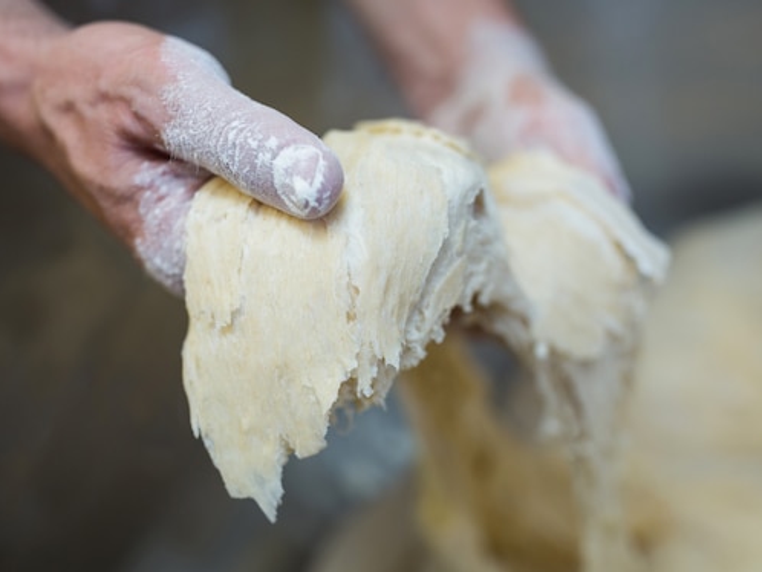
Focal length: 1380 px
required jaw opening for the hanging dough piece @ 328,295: 10.0 cm
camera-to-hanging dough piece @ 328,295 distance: 50.2 cm
